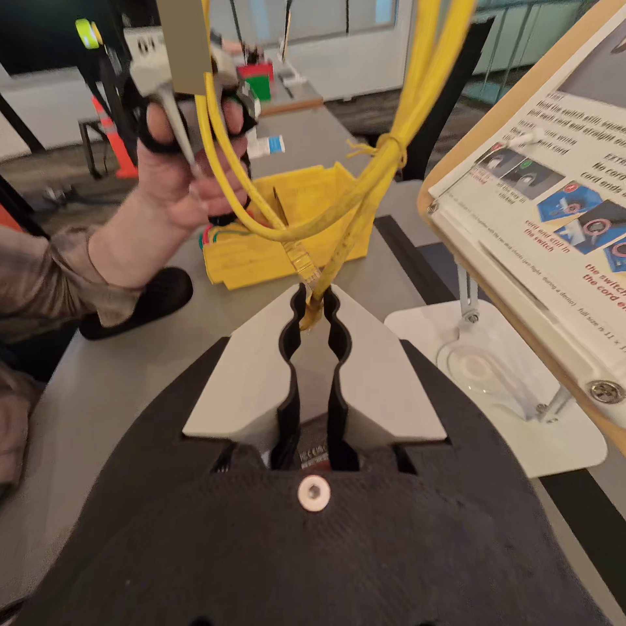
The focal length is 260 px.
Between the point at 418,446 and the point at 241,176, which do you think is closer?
the point at 418,446

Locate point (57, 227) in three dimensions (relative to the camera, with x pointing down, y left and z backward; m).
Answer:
(-0.790, 2.358, -2.425)

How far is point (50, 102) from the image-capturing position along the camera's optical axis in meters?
3.468

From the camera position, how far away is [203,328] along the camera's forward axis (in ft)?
1.385

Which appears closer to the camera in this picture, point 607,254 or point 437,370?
point 437,370

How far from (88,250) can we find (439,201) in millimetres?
454

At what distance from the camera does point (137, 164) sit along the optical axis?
1850 millimetres

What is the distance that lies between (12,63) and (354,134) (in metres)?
3.508

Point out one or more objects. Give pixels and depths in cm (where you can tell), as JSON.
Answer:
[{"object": "instruction board", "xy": [542, 189], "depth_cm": 20.0}, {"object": "grey table", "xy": [135, 372], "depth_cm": 37.9}, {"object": "yellow bin", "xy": [325, 200]}]

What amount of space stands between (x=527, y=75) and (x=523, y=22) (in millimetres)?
5110

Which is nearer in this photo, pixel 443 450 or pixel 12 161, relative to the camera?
pixel 443 450

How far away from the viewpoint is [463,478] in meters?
0.056

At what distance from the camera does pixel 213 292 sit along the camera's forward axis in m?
0.477

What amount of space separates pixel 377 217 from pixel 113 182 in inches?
143.54

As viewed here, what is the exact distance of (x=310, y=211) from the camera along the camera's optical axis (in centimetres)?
60.2

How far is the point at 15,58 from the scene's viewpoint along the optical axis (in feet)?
7.981

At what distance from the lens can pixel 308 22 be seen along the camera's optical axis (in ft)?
11.951

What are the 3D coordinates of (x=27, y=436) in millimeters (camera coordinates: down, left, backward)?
(156, 361, -332)
